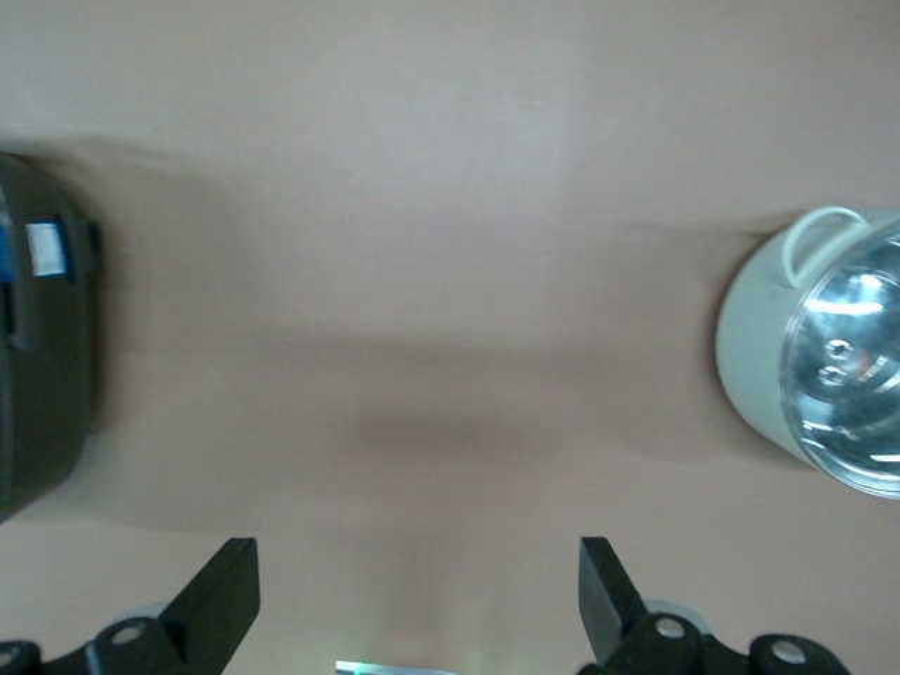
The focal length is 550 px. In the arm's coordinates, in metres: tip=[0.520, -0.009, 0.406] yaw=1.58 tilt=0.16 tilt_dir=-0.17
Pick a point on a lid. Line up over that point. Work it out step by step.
Lid: at (841, 348)
Going straight down, the gripper lands at: (455, 307)
Error right in the image ≈ 0.320 m
Error up in the image ≈ -0.016 m
Image right, in the arm's axes = (cos(yaw), sin(yaw)) = (cos(1.58), sin(1.58)) = (-0.009, 1.000)
Image up, in the arm's axes = (-sin(yaw), cos(yaw)) = (-1.000, -0.009)
Move = error right × image right + error up × image up = 0.320 × (-0.009, 1.000) + (-0.016) × (-1.000, -0.009) = (0.013, 0.320) m
Target = tip + move = (0.520, -0.009) + (0.013, 0.320) = (0.533, 0.311) m
Length of the move = √(0.013² + 0.320²) = 0.320 m
Lined up before moving (within 0.02 m)? 0.320 ≥ 0.02, so no
